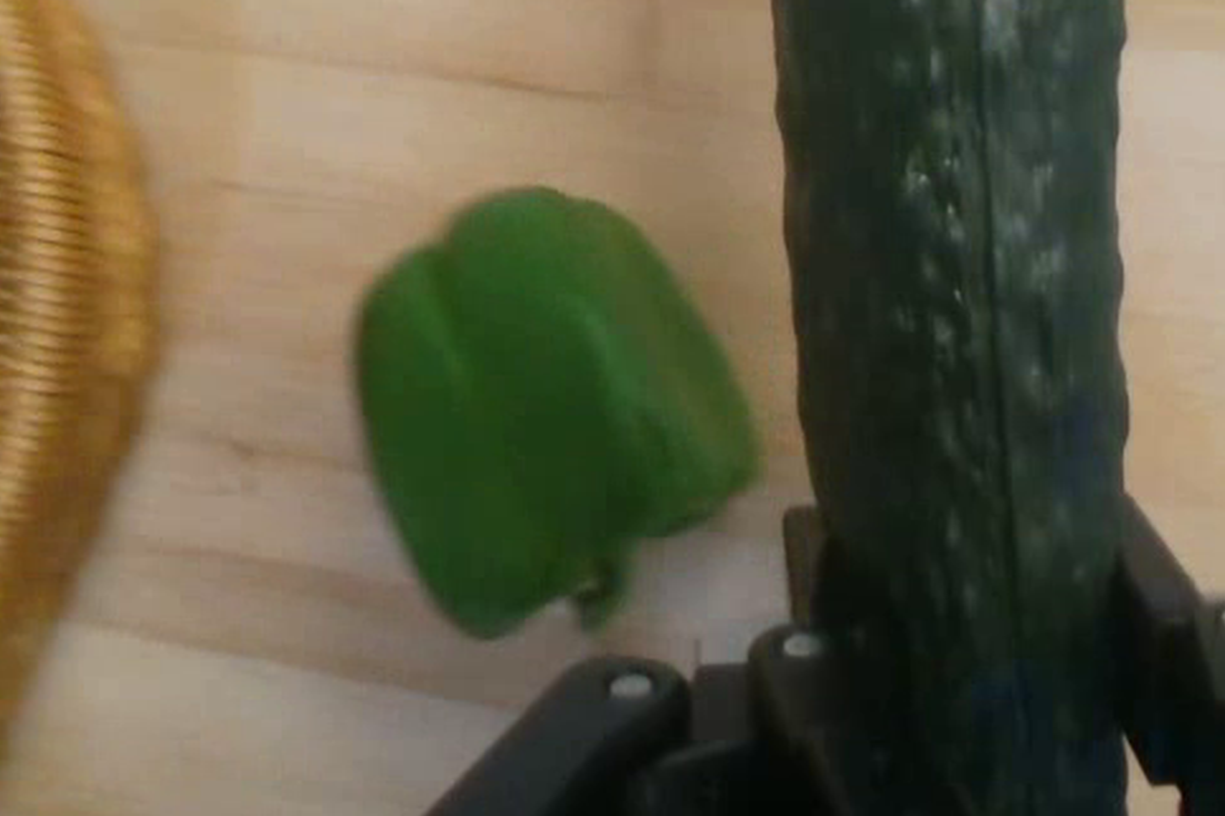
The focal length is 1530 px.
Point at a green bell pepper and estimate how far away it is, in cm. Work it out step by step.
Position in the image: (541, 439)
Edges: (422, 246), (633, 553)
Size in pixels = √((633 - 422)² + (553 - 246)²) = 373 px
Actual size ≈ 7.3 cm
Depth = focal length × actual size / size in pixels = 1530 × 7.3 / 373 = 29.9 cm
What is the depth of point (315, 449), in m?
0.362
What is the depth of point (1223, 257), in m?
0.319
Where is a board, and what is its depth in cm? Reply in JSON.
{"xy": [259, 31], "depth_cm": 36.0}
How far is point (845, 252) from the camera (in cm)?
15.1
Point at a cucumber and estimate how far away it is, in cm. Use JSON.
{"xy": [954, 234], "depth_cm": 14.5}
